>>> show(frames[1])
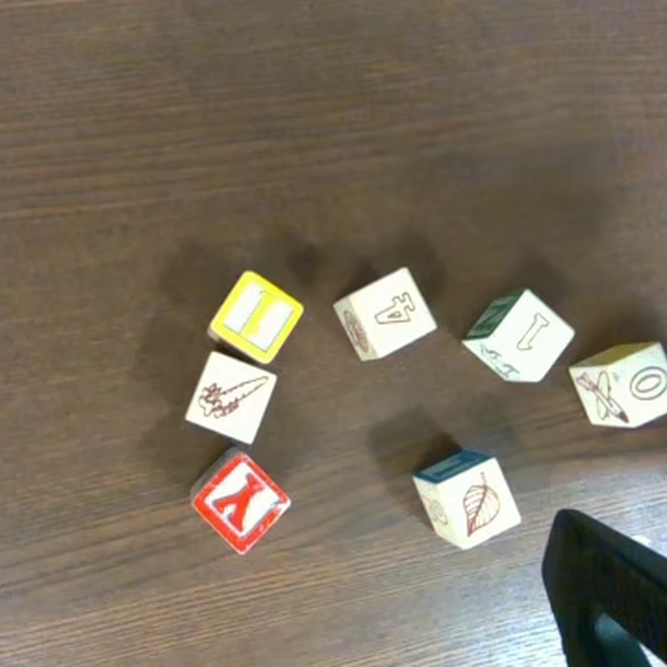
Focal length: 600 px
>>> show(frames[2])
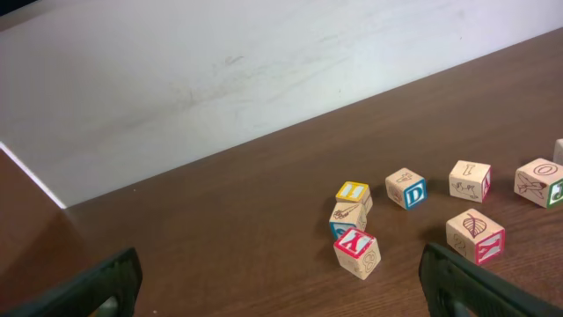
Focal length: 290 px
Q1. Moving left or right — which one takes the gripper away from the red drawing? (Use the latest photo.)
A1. left

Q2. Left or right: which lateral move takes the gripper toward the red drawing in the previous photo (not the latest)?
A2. left

